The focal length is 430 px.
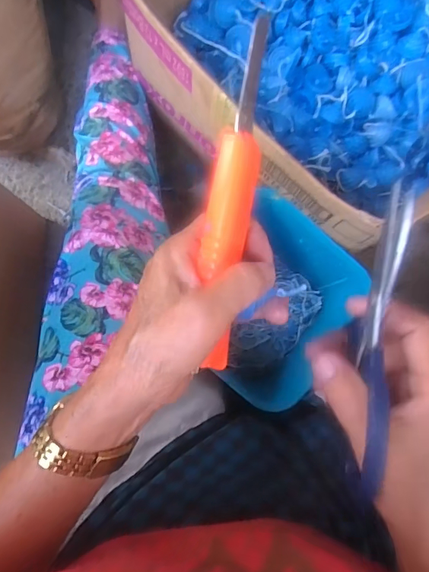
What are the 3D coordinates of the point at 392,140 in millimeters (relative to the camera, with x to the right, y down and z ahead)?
(232, -190, 564)

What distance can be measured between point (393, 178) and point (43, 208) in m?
0.496

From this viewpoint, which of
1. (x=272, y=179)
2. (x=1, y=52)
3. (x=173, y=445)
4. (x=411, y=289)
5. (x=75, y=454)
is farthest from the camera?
(x=411, y=289)

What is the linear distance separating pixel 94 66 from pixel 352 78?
13.12 inches

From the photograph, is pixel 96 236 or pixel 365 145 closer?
pixel 96 236

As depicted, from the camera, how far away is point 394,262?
0.217 metres

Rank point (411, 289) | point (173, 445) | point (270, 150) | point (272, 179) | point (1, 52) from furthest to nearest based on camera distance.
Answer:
1. point (411, 289)
2. point (1, 52)
3. point (272, 179)
4. point (270, 150)
5. point (173, 445)

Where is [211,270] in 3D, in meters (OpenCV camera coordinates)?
(-0.001, -0.008, 0.225)

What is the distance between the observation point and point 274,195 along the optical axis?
46.6 centimetres

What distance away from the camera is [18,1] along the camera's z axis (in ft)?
1.677

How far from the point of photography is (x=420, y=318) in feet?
0.806

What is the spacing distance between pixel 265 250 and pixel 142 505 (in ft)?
0.639

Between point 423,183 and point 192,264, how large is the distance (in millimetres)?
464

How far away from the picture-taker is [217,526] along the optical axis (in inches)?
10.33

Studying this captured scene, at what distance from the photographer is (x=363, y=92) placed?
0.542 m

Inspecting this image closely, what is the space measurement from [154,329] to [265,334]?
376 millimetres

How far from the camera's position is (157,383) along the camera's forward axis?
0.691 ft

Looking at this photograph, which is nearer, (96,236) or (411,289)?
(96,236)

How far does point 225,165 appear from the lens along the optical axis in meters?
0.215

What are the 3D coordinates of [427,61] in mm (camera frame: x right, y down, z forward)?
(269, -282, 545)

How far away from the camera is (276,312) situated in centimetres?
25.2

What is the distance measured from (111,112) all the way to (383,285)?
414 millimetres

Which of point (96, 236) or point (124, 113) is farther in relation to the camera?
point (124, 113)
